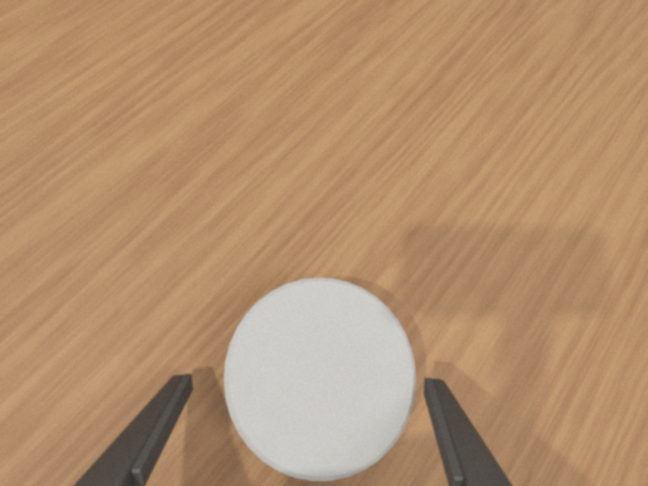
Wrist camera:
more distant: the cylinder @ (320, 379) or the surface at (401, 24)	the surface at (401, 24)
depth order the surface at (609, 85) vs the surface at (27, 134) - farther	the surface at (609, 85)
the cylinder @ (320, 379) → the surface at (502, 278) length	0.09 m
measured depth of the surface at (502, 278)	0.19 m
